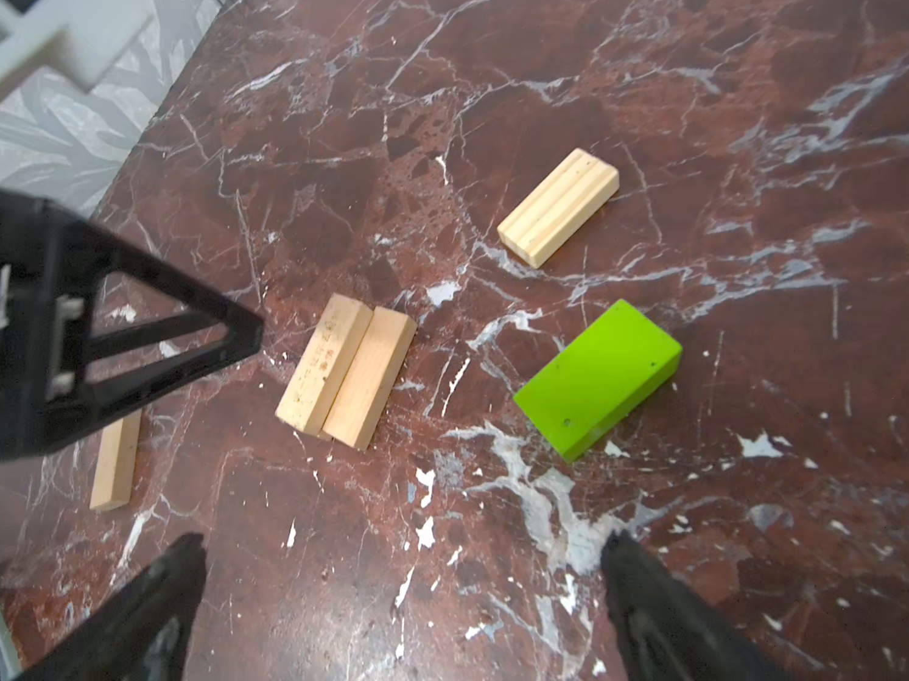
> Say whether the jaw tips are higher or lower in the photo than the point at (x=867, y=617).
Higher
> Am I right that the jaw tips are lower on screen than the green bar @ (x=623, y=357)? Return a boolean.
True
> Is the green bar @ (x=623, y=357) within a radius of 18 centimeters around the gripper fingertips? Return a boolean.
True
